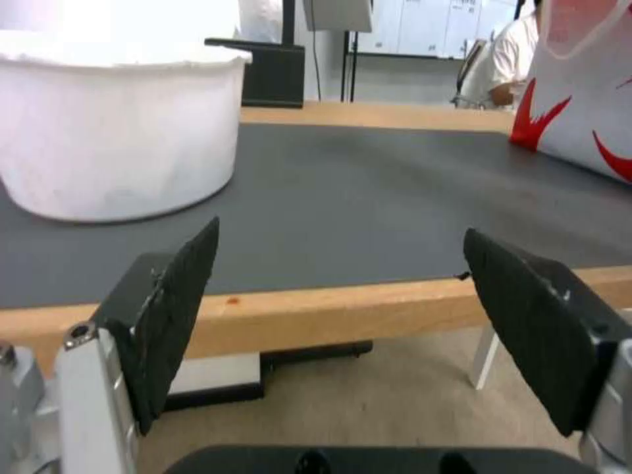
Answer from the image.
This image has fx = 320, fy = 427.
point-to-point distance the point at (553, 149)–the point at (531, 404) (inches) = 37.6
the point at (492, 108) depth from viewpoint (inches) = 77.8
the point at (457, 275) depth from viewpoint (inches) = 10.0
